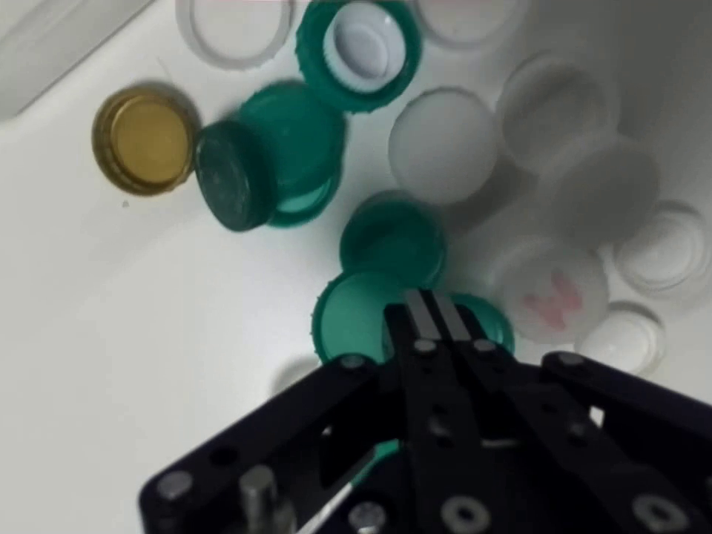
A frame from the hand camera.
Looking at this photo, is the point at x=140, y=102 farther from the camera than the point at x=262, y=478? Write 1 for yes and 0 for no.

1

From this vantage point, how far off is the gold cap at x=149, y=141? No need to be exact.

20 cm

Estimate depth: the point at x=100, y=341. No need to be exact.

22 cm

At what distance from the camera does the point at x=681, y=142 appear? No need to be exact.

19 cm

